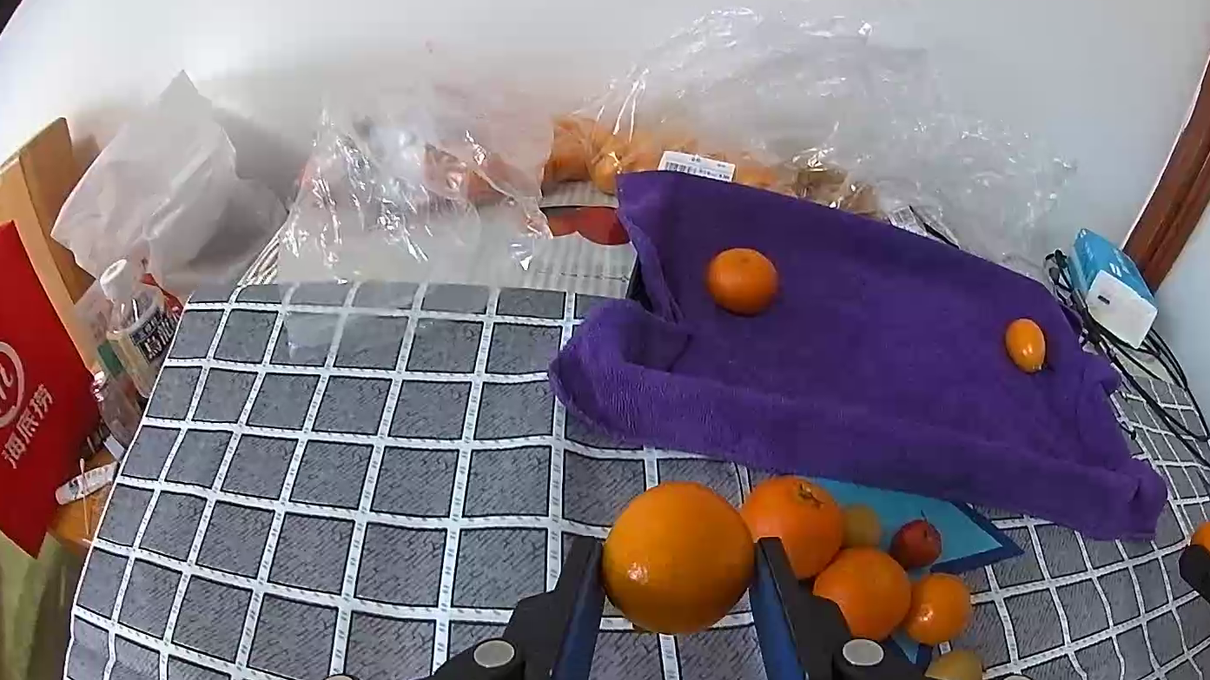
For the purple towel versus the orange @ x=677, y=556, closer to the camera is the orange.
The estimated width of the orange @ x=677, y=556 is 0.032 m.
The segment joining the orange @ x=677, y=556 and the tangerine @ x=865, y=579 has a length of 0.117 m.
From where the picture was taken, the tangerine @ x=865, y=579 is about 0.188 m away.
